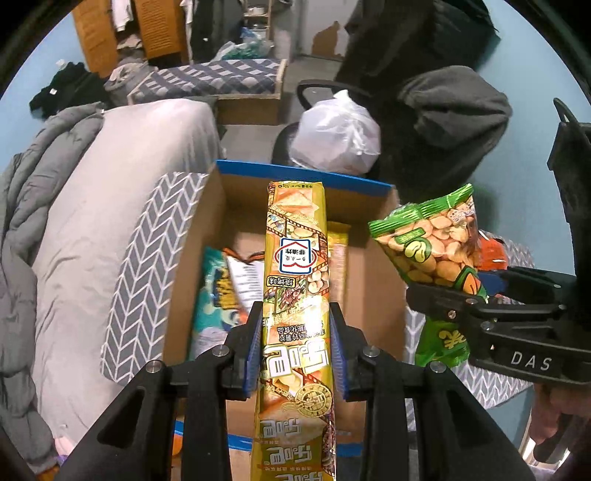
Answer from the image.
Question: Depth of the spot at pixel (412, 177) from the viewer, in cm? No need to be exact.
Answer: Close to 56cm.

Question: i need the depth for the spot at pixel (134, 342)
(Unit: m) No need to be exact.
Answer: 0.24m, roughly.

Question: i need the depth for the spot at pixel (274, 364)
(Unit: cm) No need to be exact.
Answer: 10cm or so.

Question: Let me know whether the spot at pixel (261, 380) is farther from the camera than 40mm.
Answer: Yes.

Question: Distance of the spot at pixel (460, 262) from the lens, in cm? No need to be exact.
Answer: 11cm from the camera.

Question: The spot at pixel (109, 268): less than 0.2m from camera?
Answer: No.

